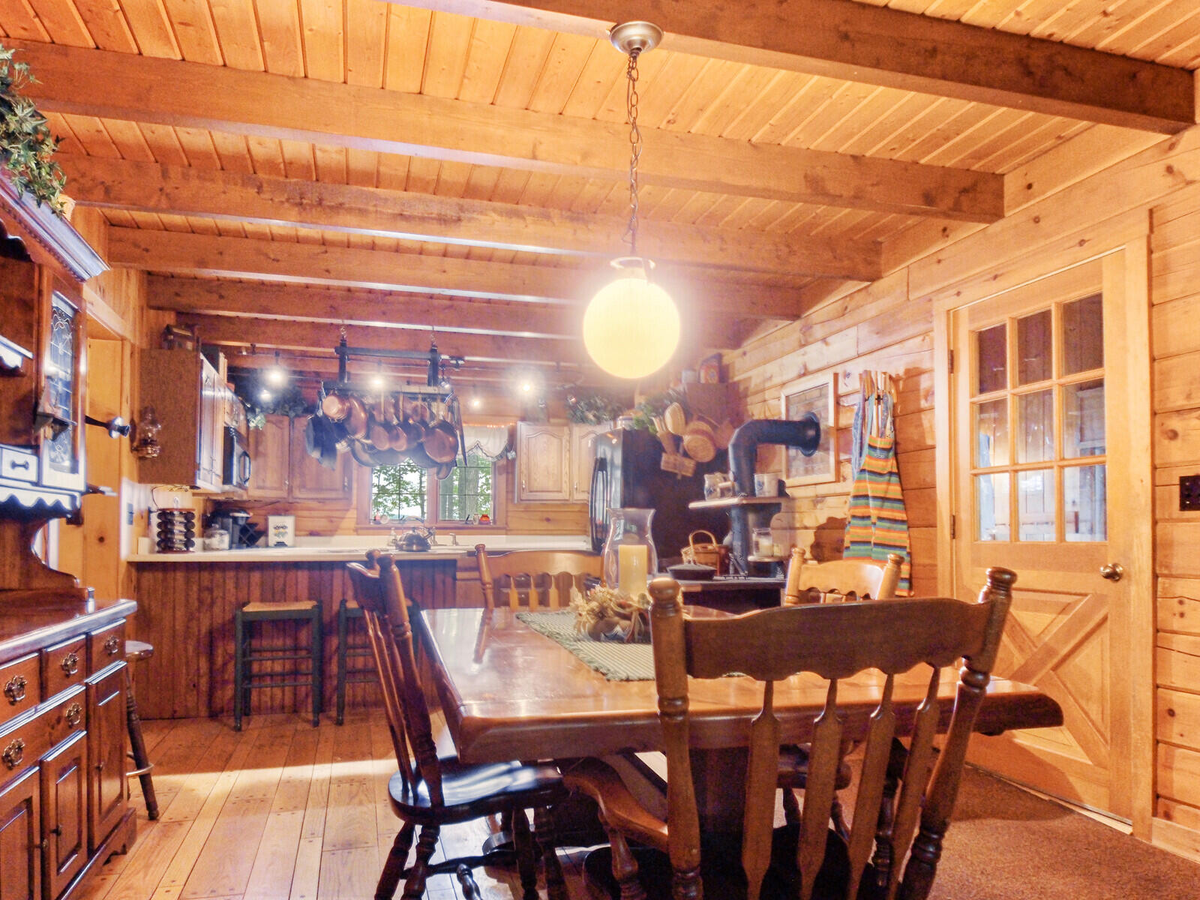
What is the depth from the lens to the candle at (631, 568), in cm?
220.0
